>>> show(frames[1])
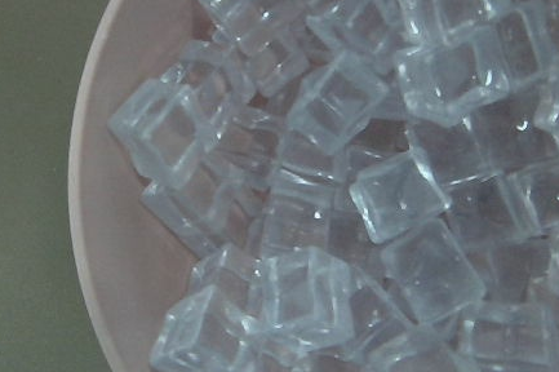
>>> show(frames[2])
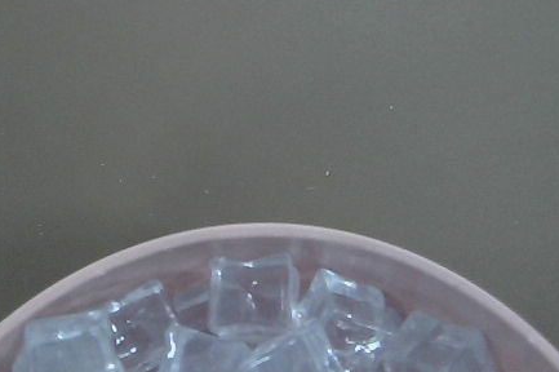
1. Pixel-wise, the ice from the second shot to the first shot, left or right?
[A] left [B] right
[B] right
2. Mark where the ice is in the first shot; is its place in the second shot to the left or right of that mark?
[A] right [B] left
[B] left
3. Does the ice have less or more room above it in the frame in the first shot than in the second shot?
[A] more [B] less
[B] less
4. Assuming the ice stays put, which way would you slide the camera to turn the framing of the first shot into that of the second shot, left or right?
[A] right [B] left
[A] right
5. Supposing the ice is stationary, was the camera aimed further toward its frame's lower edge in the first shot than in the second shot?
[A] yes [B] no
[A] yes
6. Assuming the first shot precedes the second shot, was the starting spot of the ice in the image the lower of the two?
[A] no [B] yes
[A] no
